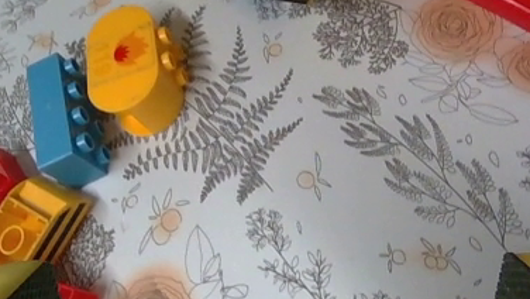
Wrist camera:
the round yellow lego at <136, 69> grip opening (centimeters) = 5.0
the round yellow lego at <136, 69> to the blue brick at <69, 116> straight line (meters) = 0.040
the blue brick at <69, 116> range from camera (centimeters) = 26.8
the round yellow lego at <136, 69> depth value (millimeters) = 268
